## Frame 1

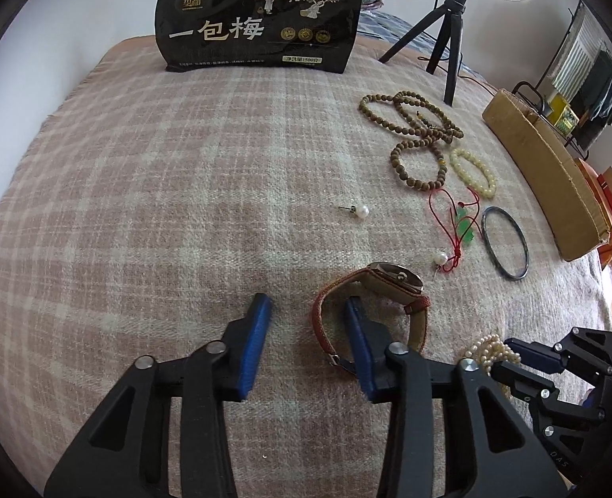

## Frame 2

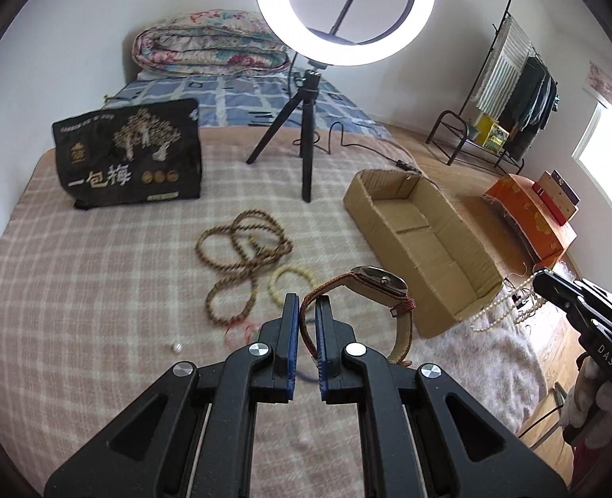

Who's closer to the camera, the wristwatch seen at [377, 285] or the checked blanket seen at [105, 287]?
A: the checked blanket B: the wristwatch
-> B
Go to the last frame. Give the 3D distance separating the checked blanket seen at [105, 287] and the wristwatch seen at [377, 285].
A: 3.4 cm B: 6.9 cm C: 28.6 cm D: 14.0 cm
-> C
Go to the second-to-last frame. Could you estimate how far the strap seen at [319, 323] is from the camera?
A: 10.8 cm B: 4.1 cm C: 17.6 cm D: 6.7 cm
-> A
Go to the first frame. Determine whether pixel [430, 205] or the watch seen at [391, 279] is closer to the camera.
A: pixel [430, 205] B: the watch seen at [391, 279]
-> B
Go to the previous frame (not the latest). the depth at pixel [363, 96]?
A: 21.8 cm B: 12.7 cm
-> A
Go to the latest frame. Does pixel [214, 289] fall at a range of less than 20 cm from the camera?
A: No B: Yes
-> A
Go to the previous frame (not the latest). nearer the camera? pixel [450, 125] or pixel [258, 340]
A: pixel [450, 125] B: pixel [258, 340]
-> B
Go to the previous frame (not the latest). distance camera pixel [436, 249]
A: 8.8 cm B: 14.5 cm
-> B
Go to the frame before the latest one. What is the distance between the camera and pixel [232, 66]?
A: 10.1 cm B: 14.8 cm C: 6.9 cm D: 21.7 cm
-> D
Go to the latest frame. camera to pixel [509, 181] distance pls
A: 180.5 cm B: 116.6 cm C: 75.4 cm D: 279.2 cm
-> B
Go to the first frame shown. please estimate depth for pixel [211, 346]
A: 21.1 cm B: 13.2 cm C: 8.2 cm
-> C
